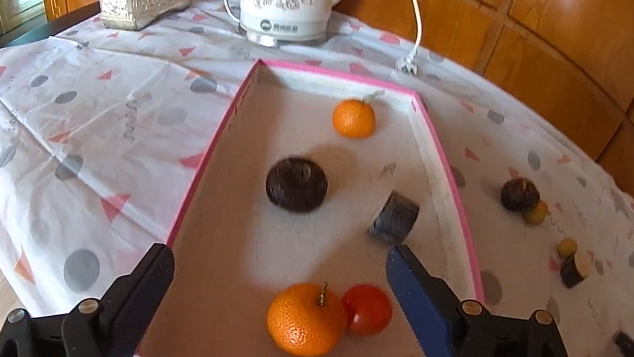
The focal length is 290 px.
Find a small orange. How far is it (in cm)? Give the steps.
Pixel: (354, 118)
Endpoints: (354, 99), (354, 138)
Apparent size = 138 - 99 = 39 px
Actual size ≈ 3.5 cm
Distance = focal length · actual size / apparent size = 290 · 3.5 / 39 = 26.0 cm
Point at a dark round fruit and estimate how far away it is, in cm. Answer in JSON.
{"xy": [297, 184], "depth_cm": 18.6}
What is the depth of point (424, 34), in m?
0.430
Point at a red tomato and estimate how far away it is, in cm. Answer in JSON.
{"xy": [368, 310], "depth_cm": 13.0}
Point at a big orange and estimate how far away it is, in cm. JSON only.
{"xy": [306, 320], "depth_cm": 11.4}
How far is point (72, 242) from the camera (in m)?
0.157
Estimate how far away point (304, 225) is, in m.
0.191
